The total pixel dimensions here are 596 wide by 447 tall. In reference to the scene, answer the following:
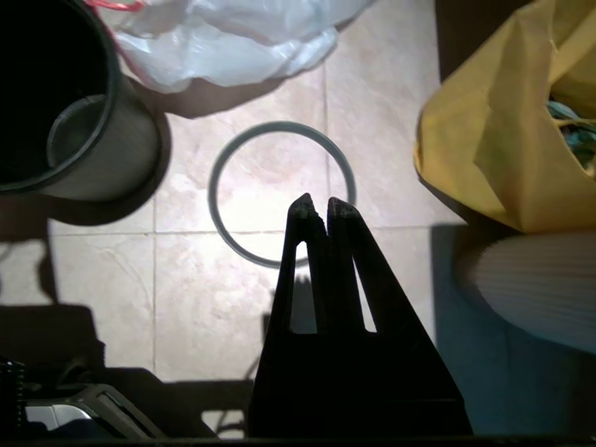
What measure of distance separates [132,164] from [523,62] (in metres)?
0.532

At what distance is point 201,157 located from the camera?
709 mm

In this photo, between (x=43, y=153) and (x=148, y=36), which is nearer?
(x=148, y=36)

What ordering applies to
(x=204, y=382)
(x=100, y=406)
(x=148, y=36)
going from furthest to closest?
(x=204, y=382)
(x=148, y=36)
(x=100, y=406)

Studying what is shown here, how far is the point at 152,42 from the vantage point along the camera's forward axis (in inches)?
20.57

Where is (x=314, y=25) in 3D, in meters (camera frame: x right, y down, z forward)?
(0.026, -0.330, 0.665)

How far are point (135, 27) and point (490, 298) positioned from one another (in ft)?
1.990

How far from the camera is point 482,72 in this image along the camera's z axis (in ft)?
1.770

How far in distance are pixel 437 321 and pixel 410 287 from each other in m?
0.077

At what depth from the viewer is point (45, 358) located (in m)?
0.666

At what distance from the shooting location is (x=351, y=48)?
2.432 feet

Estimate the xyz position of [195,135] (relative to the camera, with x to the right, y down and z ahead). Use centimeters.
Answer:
(-18.5, -15.7, 71.1)

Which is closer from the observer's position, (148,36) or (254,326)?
(148,36)

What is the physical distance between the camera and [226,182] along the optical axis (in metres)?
0.707

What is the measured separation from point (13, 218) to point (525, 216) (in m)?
0.816

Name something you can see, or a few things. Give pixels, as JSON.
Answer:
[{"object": "hoop", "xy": [212, 192]}]

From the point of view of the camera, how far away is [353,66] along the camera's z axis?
73.9 cm

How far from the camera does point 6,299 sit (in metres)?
0.671
